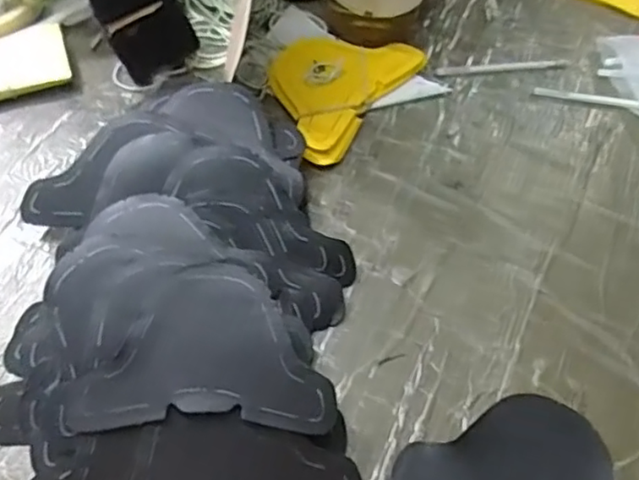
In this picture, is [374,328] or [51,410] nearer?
[51,410]

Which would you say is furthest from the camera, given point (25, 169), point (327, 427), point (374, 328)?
point (25, 169)

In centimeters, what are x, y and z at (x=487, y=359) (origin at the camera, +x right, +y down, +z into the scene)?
(10.1, 7.2, 39.1)

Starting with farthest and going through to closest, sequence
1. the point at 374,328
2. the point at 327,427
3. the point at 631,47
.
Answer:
the point at 631,47
the point at 374,328
the point at 327,427

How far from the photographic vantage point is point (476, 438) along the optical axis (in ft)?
1.19

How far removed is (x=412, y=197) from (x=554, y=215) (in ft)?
0.32

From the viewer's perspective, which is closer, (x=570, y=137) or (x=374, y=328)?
(x=374, y=328)

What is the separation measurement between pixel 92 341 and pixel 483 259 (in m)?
0.25

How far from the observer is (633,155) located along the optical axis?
0.48 meters

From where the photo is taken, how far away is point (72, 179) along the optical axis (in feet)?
1.36

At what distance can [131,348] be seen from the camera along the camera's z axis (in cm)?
34.1

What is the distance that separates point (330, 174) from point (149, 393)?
0.20m

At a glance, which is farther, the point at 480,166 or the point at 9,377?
the point at 480,166

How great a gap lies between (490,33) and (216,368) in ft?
1.23

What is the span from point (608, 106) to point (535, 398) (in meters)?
0.25

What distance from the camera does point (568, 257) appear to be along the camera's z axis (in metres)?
0.43

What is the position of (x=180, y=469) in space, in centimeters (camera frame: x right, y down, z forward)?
(-7.1, 11.7, 32.9)

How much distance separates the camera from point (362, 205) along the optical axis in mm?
447

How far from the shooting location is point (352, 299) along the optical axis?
407 mm

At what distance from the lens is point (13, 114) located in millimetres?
480

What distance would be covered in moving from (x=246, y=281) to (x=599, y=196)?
0.863 ft

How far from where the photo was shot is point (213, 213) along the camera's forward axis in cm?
40.2

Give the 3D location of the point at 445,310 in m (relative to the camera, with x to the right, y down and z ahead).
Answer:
(0.079, 0.044, 0.407)
